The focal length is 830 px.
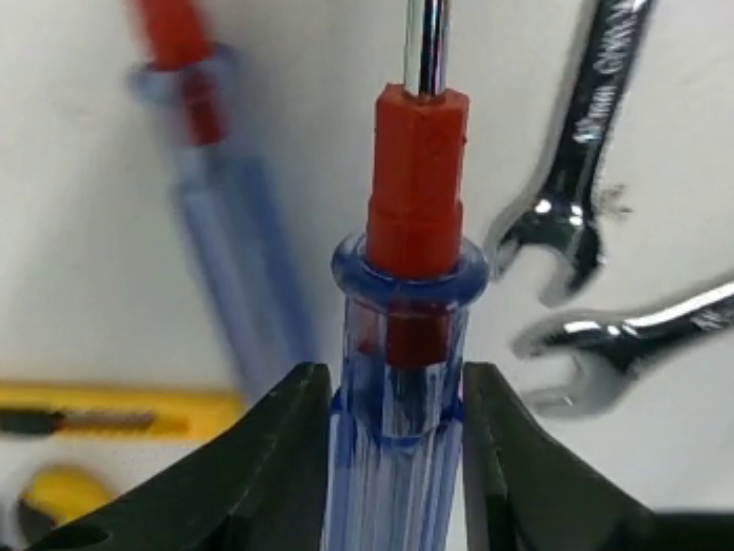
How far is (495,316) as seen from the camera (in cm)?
18.9

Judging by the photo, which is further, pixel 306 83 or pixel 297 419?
pixel 306 83

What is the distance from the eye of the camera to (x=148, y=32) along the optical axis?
6.16 inches

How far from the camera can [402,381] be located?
0.426ft

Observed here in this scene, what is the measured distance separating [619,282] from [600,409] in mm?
36

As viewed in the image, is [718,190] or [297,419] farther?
[718,190]

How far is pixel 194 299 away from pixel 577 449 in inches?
4.06

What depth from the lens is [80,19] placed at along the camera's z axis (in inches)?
6.27

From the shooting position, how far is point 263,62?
16.2 centimetres

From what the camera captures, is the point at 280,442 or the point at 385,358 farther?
the point at 385,358

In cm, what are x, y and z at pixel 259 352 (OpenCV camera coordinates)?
(-2.4, 1.7, 18.6)

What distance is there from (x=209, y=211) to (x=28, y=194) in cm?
4.1

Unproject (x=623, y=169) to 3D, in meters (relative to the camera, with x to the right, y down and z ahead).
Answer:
(0.054, -0.022, 0.170)

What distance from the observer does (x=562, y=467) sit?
0.09 m

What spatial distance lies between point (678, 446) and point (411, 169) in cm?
13.3

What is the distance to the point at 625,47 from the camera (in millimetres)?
156

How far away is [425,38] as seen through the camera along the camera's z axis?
0.11m

